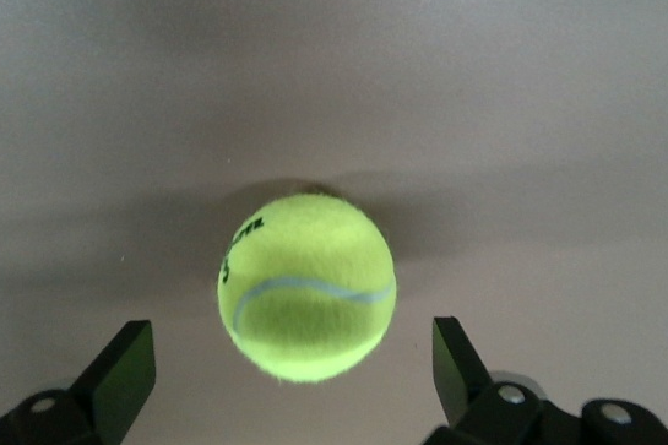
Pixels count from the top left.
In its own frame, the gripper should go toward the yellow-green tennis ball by 0.5 centimetres right and 2.0 centimetres up.
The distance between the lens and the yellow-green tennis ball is 15.6 centimetres.
